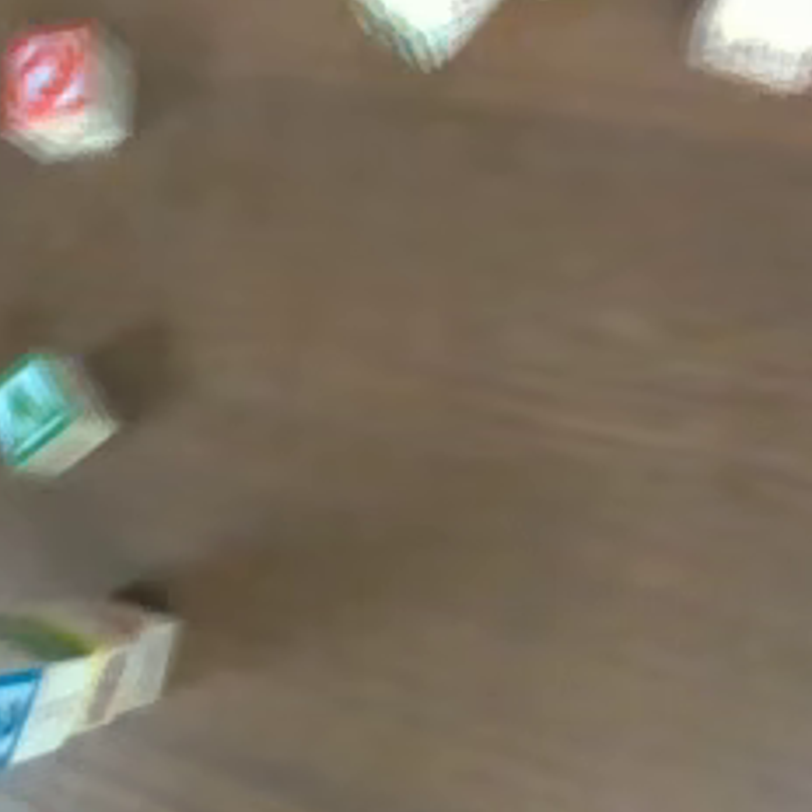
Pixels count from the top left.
<question>What's the cube @ (68, 75)'s width in mm? No need to be exact. Return JSON.</question>
<answer>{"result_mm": 43}</answer>
<question>Looking at this photo, what's the depth of the cube @ (68, 75) in mm? No need to be exact. Return JSON.</question>
<answer>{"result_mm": 377}</answer>
